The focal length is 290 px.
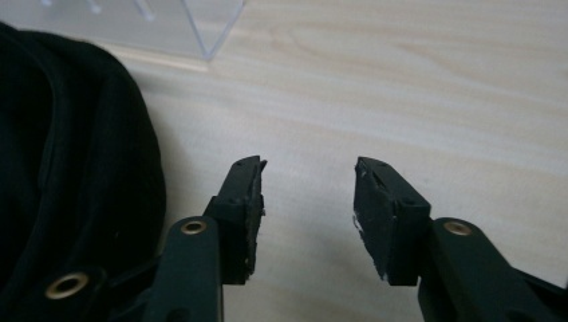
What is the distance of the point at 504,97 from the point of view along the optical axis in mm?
152

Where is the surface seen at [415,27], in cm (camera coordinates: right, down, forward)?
(8.4, -8.4, 18.3)

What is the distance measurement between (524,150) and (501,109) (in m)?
0.025

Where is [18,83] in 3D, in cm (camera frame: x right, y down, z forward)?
(-10.4, -3.0, 11.3)

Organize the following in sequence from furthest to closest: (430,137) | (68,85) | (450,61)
(450,61)
(430,137)
(68,85)

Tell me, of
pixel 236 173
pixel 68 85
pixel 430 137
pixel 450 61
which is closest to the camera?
pixel 236 173

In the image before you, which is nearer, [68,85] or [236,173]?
[236,173]

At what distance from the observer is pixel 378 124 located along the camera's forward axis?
151 mm

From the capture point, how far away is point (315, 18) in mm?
195

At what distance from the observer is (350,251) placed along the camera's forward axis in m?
0.122

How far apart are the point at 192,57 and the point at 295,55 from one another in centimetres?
6.7

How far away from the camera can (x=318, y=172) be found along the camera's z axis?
0.460 feet

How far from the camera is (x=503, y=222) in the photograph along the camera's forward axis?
12.1 cm

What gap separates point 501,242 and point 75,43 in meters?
0.214

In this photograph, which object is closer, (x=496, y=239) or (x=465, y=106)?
(x=496, y=239)

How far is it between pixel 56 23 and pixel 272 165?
0.207 meters

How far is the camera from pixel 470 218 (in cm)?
12.4

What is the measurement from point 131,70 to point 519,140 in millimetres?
221

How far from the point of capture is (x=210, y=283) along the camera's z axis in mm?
52

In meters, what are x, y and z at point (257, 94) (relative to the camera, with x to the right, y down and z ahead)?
(-0.015, -0.038, 0.167)

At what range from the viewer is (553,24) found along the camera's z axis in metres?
0.174

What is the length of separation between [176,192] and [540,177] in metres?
0.168
